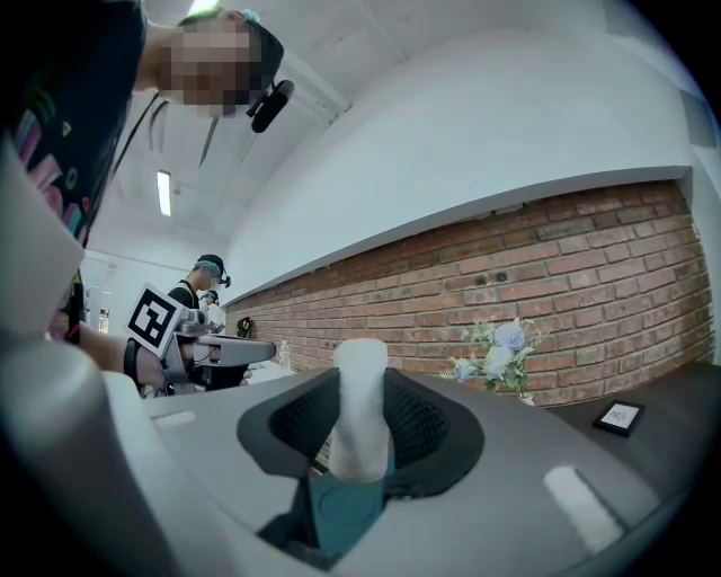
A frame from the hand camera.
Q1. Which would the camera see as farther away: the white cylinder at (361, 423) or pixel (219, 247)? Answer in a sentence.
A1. Looking at the white cylinder at (361, 423) and pixel (219, 247), the one further back is pixel (219, 247).

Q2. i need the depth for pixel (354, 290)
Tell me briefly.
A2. Pixel (354, 290) is at a depth of 83.4 centimeters.

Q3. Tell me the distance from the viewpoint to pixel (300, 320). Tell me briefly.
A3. Along the camera's viewing axis, pixel (300, 320) is 109.7 centimeters out.

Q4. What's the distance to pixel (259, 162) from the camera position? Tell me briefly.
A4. The camera is separated from pixel (259, 162) by 173.7 centimeters.

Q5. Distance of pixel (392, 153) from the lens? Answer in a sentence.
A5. In this image, the depth of pixel (392, 153) is roughly 64.0 centimeters.

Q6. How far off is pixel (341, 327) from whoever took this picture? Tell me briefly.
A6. The camera's distance to pixel (341, 327) comes out to 84.5 centimeters.

